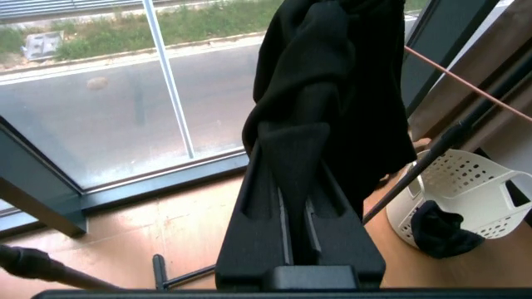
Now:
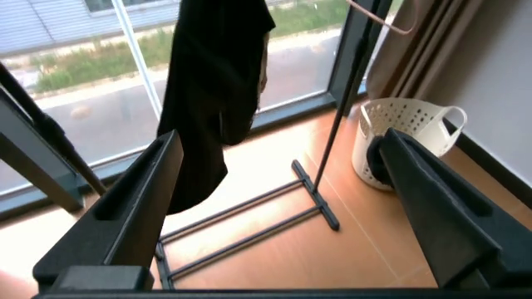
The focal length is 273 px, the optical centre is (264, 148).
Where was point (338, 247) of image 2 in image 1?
out of view
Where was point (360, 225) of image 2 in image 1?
hidden
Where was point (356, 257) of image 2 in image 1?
out of view
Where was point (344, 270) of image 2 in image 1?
out of view
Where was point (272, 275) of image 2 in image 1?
out of view
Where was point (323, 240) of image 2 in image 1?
out of view
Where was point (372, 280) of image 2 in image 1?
out of view
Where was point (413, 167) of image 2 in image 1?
moved
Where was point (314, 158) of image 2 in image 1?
hidden
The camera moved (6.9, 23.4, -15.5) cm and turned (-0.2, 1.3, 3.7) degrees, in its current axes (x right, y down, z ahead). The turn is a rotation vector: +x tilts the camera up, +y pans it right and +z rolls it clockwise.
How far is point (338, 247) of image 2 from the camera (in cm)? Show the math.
Match in image 1: out of view, so can't triangulate
Depth by eye ≈ 110.1 cm
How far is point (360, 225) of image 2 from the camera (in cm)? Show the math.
Match in image 1: hidden, so can't triangulate
Depth by eye ≈ 115.6 cm
